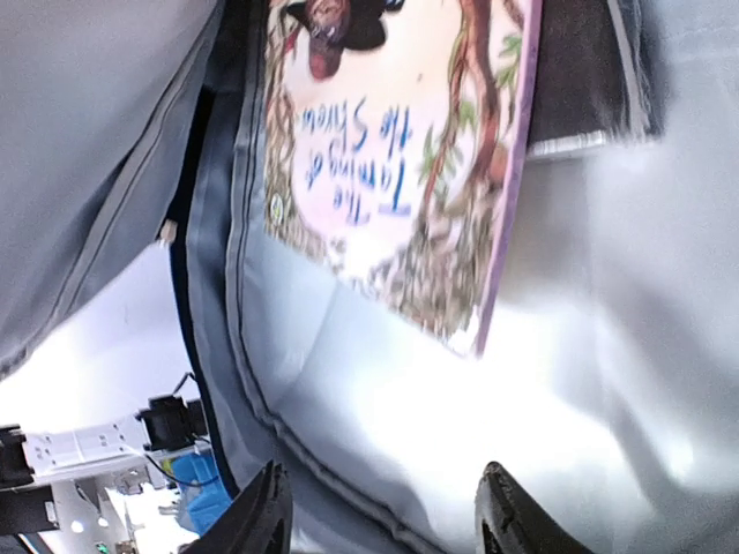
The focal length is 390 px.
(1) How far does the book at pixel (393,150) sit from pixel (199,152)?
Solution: 14.6 cm
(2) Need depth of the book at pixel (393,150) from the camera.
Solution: 11.5 cm
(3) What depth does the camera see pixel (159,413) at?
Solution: 50.2 cm
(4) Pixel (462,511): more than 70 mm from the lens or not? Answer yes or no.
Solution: Yes
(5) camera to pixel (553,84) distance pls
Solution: 7.9 cm
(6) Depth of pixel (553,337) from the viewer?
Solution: 10.6 cm
